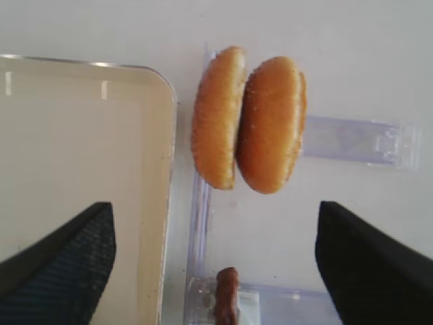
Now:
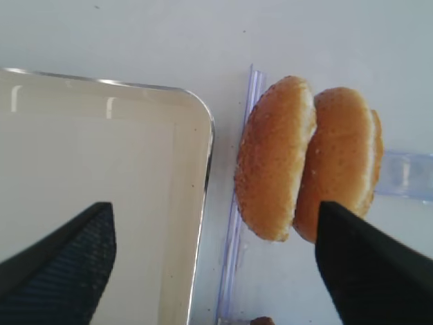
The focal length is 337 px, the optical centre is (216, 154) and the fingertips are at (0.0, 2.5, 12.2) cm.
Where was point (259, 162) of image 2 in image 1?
[202, 116]
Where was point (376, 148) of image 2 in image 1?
[301, 102]
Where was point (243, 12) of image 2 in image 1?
out of view
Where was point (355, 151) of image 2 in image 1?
[283, 105]
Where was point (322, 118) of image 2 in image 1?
[259, 81]
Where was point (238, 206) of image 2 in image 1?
[194, 161]
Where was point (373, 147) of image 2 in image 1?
[298, 101]
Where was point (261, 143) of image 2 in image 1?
[203, 100]
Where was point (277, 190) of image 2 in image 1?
[216, 137]
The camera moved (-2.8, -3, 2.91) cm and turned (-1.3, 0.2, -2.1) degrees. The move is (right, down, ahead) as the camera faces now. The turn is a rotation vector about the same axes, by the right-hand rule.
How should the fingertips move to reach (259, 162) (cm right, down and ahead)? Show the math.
Same point in image 1: (202, 116)
Lens distortion: small
Corrected for the turn = (202, 116) rotated by (1.3, -0.2, 2.1) degrees = (202, 108)
Disparity in x = 202 − 259 = -57 px
Pixels from centre = 202 − 216 = -14 px
Depth = (focal length × move right − pixels from centre × move ahead) / disparity = (337 × (-2.8) − (-14) × 2.91) / (-57) = (-943.6 − (-40.74)) / (-57) = -902.86 / (-57) = 15.8 cm
Right of the camera = (x − centre x) × depth / focal length = (259 − 216) × 15.8 / 337 = 2.0 cm
Down from the camera = (y − centre y) × depth / focal length = (162 − 154) × 15.8 / 337 = 0.4 cm
Offset = (right, down, depth) − fingertips = (2.0, 0.4, 15.8) − (0.0, 2.5, 12.2) = (2.0, -2.1, 3.6) cm
Between the fingers? no
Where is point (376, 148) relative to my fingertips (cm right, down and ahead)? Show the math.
Same point in image 1: (301, 102)
Lens distortion: small
Corrected for the turn = (301, 102) rotated by (1.3, -0.2, 2.1) degrees = (302, 97)
Disparity in x = 302 − 376 = -74 px
Pixels from centre = 302 − 216 = 86 px
Depth = (focal length × move right − pixels from centre × move ahead) / disparity = (337 × (-2.8) − 86 × 2.91) / (-74) = (-943.6 − 250.26) / (-74) = -1193.86 / (-74) = 16.1 cm
Right of the camera = (x − centre x) × depth / focal length = (376 − 216) × 16.1 / 337 = 7.6 cm
Down from the camera = (y − centre y) × depth / focal length = (148 − 154) × 16.1 / 337 = -0.3 cm
Offset = (right, down, depth) − fingertips = (7.6, -0.3, 16.1) − (0.0, 2.5, 12.2) = (7.6, -2.8, 3.9) cm
Between the fingers? no
